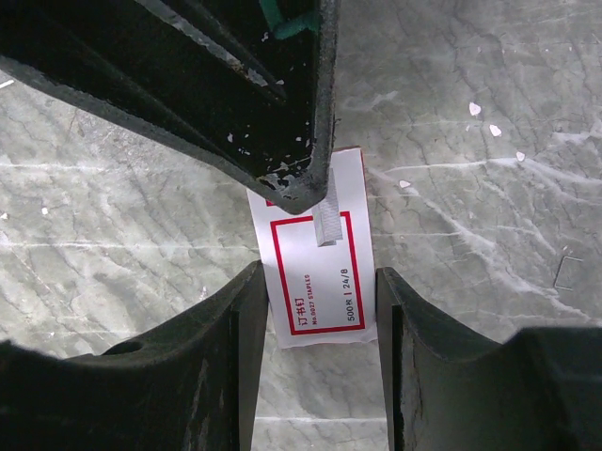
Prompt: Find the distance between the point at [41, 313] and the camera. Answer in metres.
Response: 0.166

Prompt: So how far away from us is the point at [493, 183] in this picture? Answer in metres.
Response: 0.142

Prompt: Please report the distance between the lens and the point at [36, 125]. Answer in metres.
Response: 0.149

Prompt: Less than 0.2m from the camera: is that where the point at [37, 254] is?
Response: yep

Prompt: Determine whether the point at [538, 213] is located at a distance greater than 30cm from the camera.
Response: nope

